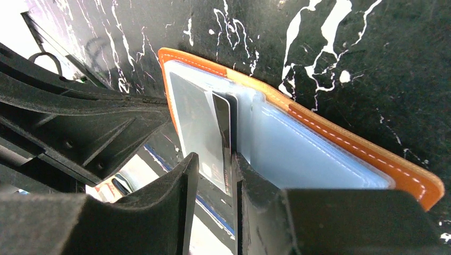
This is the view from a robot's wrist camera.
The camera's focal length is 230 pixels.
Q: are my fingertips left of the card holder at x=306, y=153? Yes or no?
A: Yes.
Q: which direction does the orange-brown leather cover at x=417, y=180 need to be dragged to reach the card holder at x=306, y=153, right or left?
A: Left.
